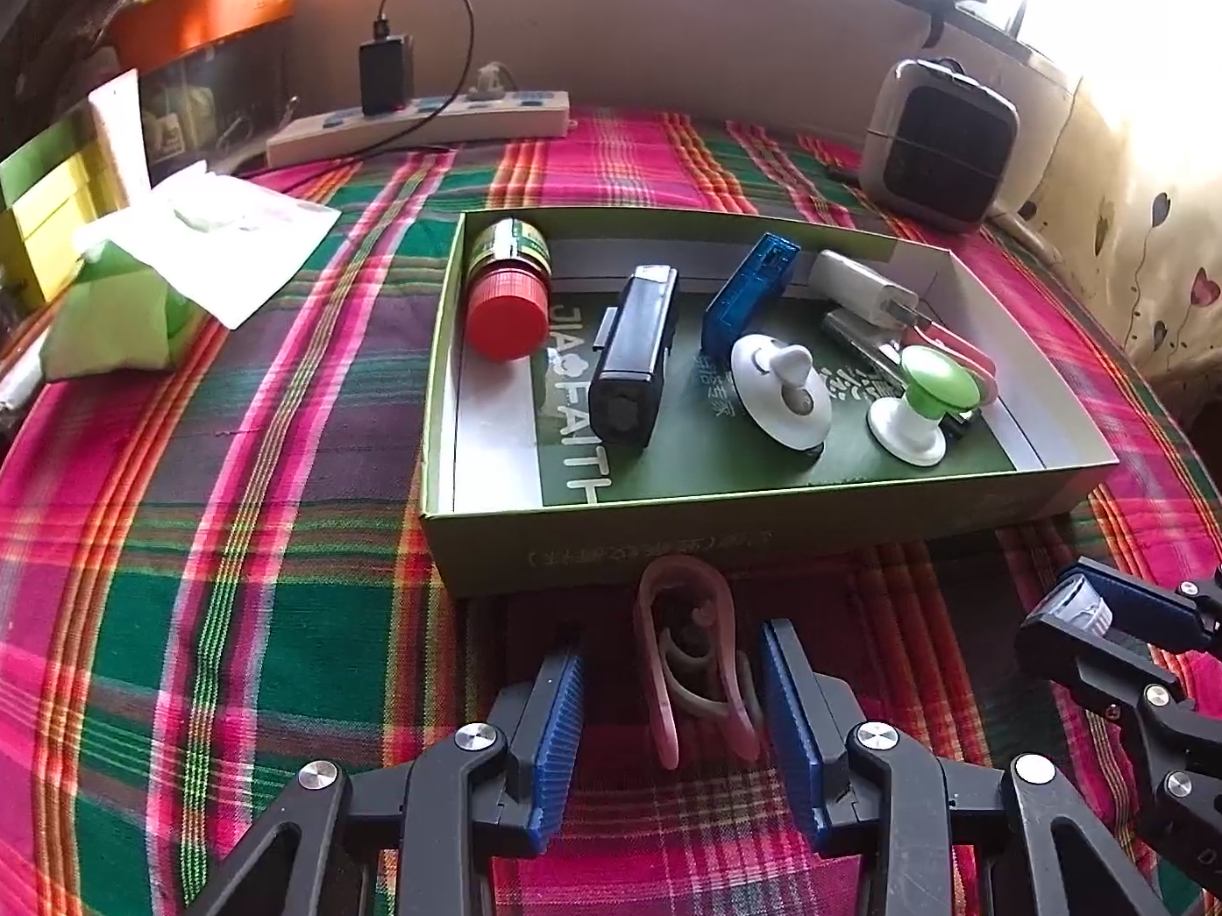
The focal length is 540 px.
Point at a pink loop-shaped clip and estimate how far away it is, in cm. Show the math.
Pixel: (693, 577)
Edge pixels: (642, 669), (735, 654)
Span in the image = sqrt((735 - 642)**2 + (669 - 654)**2) = 94 px
True span ~ 2.2 cm
Depth = focal length * true span / span in the image = 540 * 2.2 / 94 = 12.6 cm
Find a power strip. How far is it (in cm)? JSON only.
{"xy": [518, 114], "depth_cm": 32.5}
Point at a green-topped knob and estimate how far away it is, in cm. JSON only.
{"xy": [941, 386], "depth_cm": 16.4}
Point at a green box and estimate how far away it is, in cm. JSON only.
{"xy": [503, 525], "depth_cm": 10.5}
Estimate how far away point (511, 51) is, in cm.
39.9
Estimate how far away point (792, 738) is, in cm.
8.4
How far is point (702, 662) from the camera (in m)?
0.122
